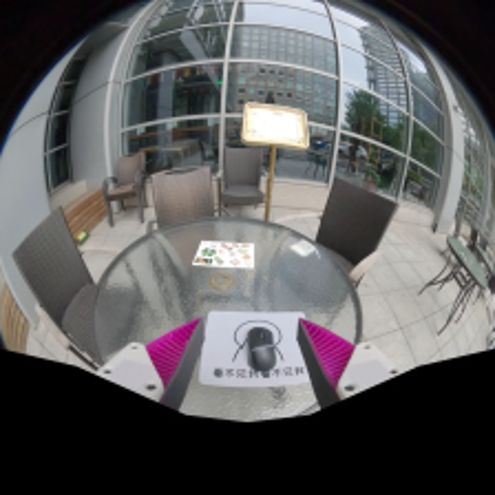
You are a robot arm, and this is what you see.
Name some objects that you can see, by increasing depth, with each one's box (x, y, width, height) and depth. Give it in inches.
- black computer mouse: [247, 327, 29, 44], 14.5 in
- white mouse pad: [199, 312, 110, 75], 16.3 in
- sticker sheet: [192, 241, 62, 29], 28.5 in
- sign stand: [241, 102, 68, 119], 41.5 in
- brown wicker chair: [316, 177, 82, 97], 46.1 in
- brown wicker chair: [148, 166, 66, 66], 56.4 in
- brown wicker chair: [221, 148, 44, 58], 98.6 in
- brown wicker chair: [102, 152, 44, 73], 99.1 in

